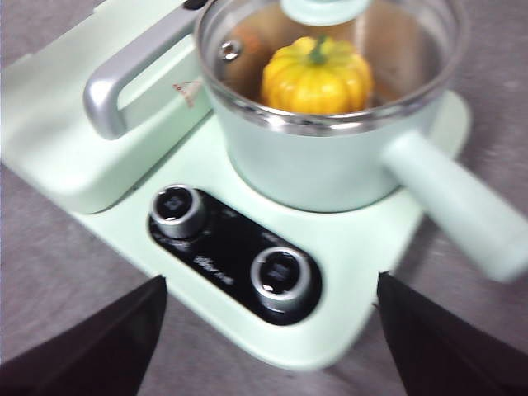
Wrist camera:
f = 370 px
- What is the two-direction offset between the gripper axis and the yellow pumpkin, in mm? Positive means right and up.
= (33, 57)
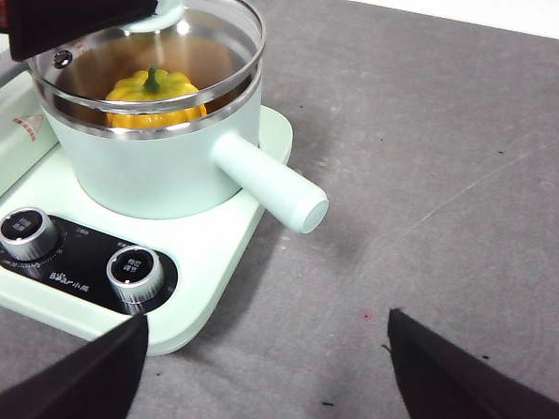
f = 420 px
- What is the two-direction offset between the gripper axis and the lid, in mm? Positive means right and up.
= (-145, 64)
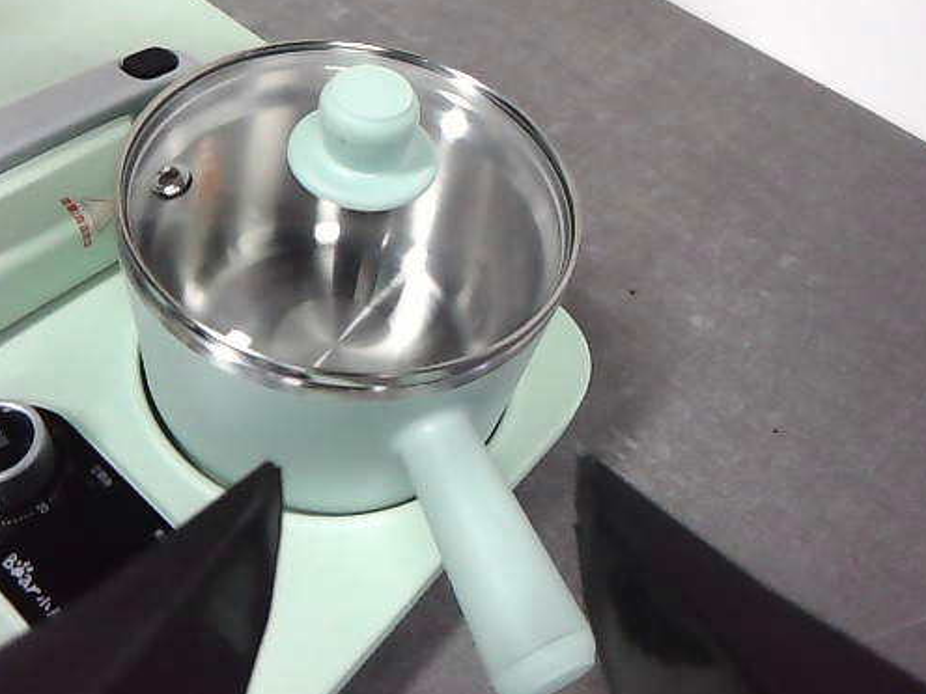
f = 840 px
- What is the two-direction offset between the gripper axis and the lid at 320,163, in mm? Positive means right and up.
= (-35, 12)
